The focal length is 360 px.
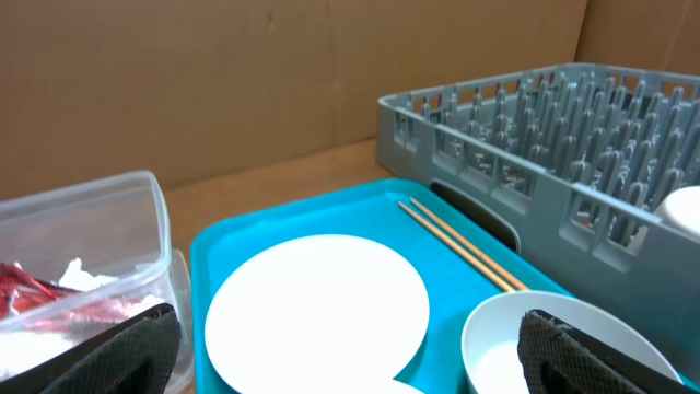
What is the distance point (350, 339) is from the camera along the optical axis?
287 millimetres

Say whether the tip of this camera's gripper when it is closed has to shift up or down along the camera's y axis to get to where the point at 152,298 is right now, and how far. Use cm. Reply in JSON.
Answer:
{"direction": "down", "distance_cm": 3.3}

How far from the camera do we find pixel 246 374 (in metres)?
0.258

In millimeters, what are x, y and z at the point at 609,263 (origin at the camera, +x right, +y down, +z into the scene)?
(207, 52, 281)

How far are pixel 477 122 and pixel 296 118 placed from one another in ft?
1.068

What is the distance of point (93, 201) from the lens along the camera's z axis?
13.63 inches

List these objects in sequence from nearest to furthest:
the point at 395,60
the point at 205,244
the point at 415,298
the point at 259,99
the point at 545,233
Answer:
the point at 415,298, the point at 545,233, the point at 205,244, the point at 259,99, the point at 395,60

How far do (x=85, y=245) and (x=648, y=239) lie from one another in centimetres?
49.6

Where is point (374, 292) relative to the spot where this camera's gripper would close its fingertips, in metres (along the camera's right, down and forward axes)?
(0.023, 0.054, 0.235)

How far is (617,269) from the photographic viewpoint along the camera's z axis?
0.906ft

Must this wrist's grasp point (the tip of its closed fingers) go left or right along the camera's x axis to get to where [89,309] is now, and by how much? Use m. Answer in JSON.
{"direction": "left", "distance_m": 0.158}

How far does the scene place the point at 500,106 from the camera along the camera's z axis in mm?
642

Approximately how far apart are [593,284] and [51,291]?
1.418 feet

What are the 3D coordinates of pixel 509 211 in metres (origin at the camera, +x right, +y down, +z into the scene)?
(0.162, 0.014, 0.363)

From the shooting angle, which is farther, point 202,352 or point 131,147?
point 131,147

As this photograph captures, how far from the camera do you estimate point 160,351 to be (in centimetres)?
8.6

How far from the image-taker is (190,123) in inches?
21.58

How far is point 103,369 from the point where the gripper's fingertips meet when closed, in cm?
5.4

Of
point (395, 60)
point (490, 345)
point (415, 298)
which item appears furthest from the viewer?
point (395, 60)

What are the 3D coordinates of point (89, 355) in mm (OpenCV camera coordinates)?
(-48, 29, 64)

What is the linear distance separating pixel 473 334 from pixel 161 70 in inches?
20.29

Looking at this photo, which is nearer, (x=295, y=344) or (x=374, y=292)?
(x=295, y=344)

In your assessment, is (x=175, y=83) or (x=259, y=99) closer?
(x=175, y=83)

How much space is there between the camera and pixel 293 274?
355 millimetres

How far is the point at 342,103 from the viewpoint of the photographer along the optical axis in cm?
64.6

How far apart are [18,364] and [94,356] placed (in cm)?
21.8
